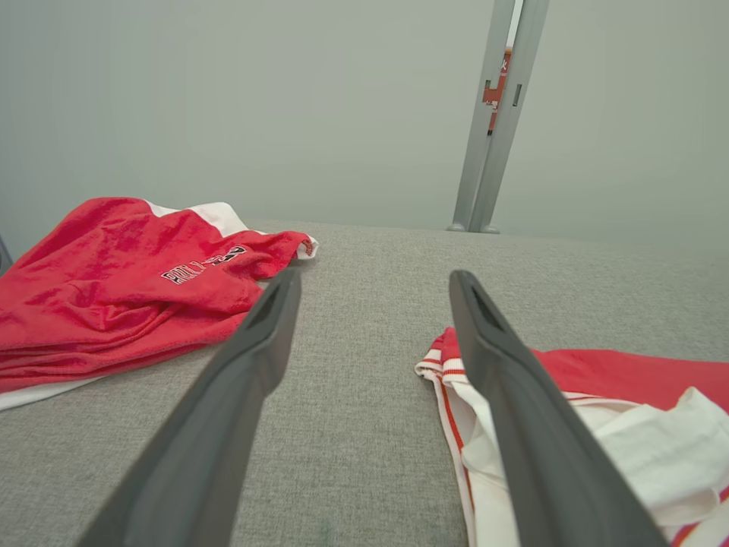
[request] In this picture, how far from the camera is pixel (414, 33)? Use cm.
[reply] That's 55.9 cm.
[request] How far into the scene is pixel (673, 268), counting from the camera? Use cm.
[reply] Roughly 37.5 cm.
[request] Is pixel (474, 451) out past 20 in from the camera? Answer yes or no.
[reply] no
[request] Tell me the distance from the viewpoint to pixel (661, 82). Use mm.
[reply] I'd say 583 mm.
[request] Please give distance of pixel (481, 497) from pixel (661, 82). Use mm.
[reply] That's roughly 728 mm.
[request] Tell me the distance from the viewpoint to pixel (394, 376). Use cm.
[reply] Approximately 23.3 cm.
